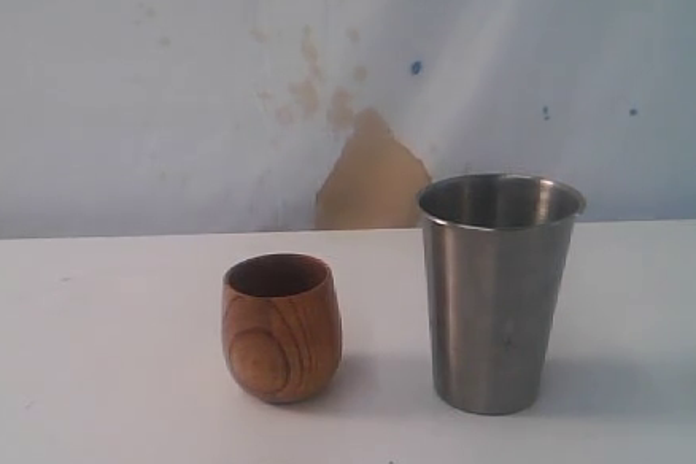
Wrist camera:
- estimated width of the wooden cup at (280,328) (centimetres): 7
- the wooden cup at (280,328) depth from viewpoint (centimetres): 43
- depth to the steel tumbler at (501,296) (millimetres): 397
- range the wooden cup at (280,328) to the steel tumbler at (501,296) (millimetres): 116
